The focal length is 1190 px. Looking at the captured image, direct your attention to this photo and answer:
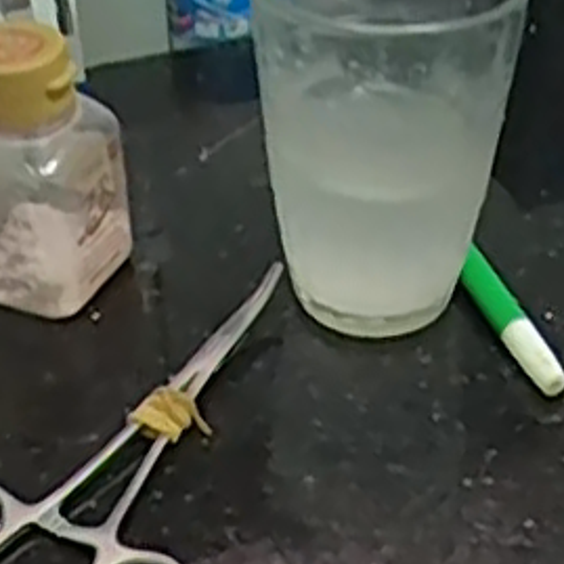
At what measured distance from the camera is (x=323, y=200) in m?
0.30

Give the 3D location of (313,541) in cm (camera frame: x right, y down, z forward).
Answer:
(0.7, 5.9, 26.7)

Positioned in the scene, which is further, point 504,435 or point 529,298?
point 529,298

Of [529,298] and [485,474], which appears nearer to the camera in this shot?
[485,474]

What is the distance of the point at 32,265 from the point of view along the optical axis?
34.6 cm

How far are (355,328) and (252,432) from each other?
0.05 m

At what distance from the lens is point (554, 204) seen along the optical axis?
0.38 metres

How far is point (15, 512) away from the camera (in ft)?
0.89

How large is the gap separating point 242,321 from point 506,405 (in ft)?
0.24

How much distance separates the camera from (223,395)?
11.99 inches

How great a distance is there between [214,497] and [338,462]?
0.03 m

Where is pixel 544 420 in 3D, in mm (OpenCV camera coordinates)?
(66, 35, 298)

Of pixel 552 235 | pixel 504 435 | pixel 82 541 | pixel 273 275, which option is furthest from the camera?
pixel 552 235

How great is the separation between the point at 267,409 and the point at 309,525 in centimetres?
4.0

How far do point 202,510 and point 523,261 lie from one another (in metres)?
0.13

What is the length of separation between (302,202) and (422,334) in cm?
5.2

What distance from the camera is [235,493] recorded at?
0.916 ft

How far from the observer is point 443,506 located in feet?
0.91

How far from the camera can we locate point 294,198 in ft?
1.00

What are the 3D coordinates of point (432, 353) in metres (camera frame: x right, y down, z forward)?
(0.041, 0.019, 0.319)

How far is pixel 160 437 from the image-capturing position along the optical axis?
28.7 cm

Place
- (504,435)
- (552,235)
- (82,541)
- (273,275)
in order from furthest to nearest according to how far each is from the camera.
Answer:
(552,235), (273,275), (504,435), (82,541)

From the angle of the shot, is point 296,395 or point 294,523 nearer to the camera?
point 294,523
